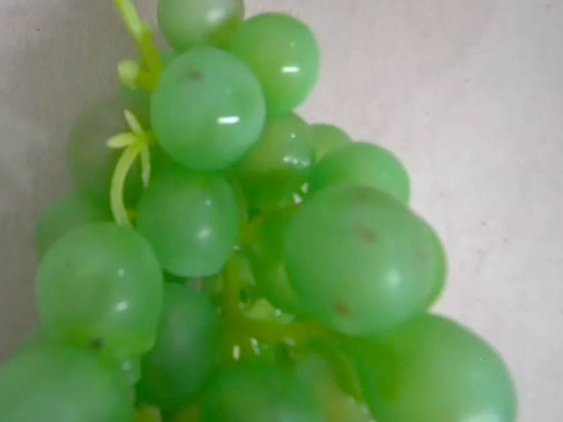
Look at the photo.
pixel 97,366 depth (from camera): 5.7 cm
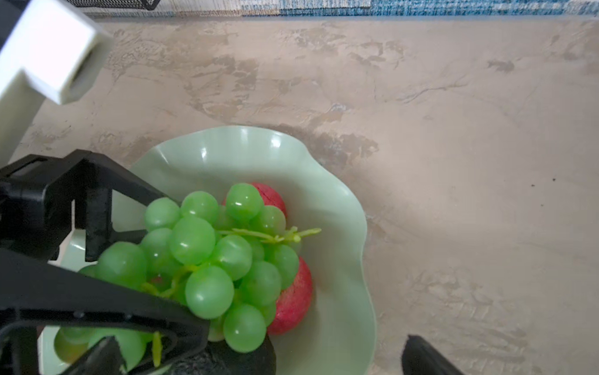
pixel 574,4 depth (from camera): 36.7 cm
